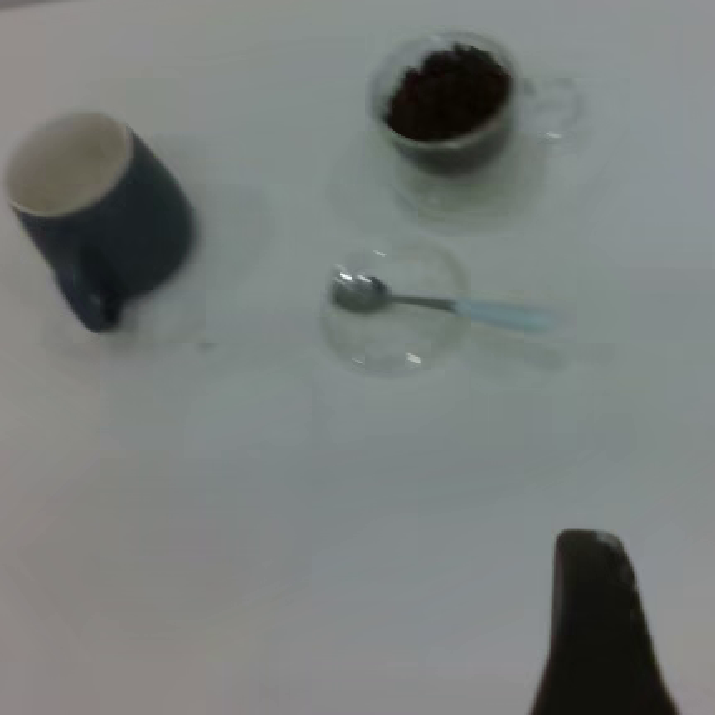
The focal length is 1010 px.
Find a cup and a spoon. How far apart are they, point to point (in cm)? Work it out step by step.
Cup: at (98, 204), depth ≈ 56.0 cm
Spoon: at (357, 292), depth ≈ 59.8 cm
Gap across the image ≈ 14.8 cm
Depth gap = 59.8 − 56.0 = 3.8 cm
Total distance = √(gap across the image² + depth gap²) = √(14.8² + 3.8²) = 15.3 cm
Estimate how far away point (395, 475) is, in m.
0.54
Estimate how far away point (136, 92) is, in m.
0.74
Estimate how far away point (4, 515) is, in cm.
57.9
